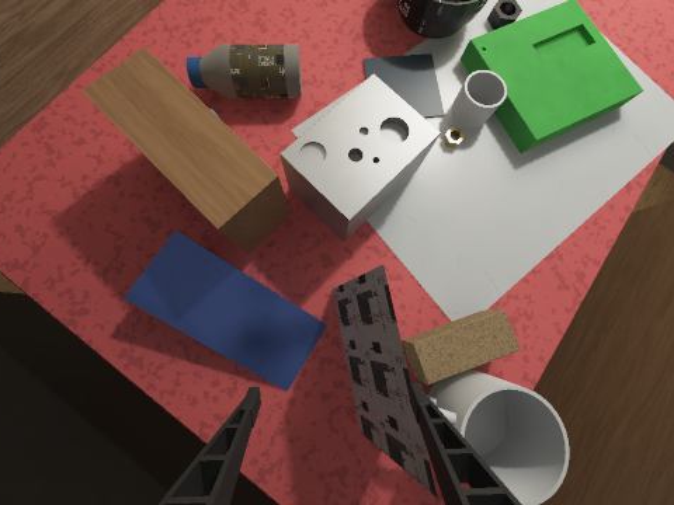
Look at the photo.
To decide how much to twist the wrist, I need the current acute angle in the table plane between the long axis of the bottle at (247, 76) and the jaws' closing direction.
Around 2°
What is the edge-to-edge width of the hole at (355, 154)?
Around 0.5 inches
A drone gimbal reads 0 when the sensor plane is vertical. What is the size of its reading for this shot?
Around 78°
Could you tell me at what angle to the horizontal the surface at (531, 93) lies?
Around 0°
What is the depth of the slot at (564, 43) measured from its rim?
Around 0.3 inches
